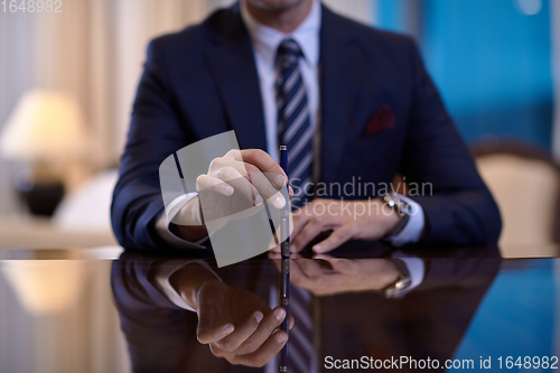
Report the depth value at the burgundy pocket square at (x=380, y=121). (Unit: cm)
106.9 cm.
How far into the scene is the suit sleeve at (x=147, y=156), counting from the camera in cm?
98.6 cm.
